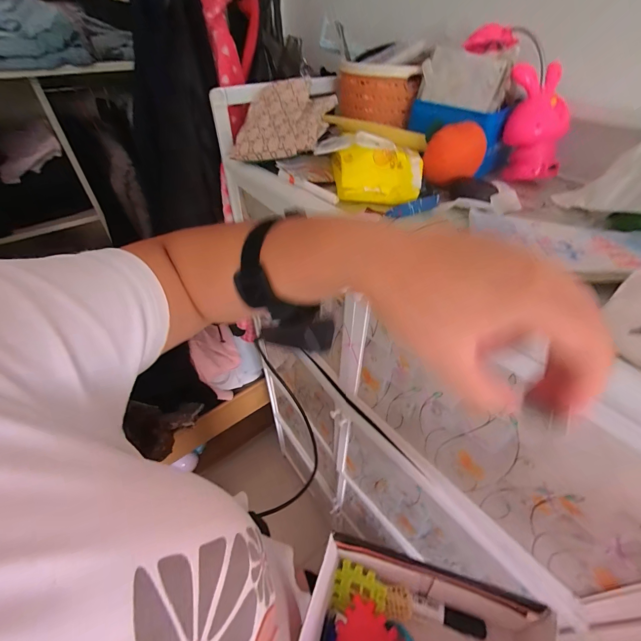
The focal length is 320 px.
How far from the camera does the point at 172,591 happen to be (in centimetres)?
15.9

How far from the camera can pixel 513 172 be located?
1.509 ft

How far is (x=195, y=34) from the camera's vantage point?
2.153 ft

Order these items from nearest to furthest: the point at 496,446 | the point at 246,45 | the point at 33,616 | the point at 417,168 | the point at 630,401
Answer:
the point at 33,616
the point at 630,401
the point at 496,446
the point at 417,168
the point at 246,45

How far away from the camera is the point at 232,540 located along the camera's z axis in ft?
0.625

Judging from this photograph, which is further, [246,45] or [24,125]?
[24,125]

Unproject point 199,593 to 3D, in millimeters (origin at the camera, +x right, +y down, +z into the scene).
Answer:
(-63, 142, 165)

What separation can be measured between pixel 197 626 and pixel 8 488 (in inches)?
4.38

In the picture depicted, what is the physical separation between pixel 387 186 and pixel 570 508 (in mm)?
382

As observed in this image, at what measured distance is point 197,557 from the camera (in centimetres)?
17.3

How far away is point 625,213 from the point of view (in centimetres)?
35.3

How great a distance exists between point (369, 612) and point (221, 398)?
837 mm

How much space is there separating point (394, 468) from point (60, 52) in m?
1.101

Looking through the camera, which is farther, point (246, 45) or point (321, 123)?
point (246, 45)

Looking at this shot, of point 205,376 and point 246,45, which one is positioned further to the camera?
point 205,376

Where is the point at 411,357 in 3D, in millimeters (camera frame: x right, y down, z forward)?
(105, 43, 367)

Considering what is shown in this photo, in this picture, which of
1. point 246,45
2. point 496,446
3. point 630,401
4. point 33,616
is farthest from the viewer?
point 246,45

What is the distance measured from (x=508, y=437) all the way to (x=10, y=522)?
36.2cm

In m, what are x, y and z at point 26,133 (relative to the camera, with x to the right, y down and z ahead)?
(-0.978, -0.623, 1.054)

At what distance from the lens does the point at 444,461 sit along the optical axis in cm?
40.4

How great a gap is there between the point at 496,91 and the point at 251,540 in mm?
556

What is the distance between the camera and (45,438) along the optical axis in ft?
0.543

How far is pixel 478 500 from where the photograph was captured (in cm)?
38.5
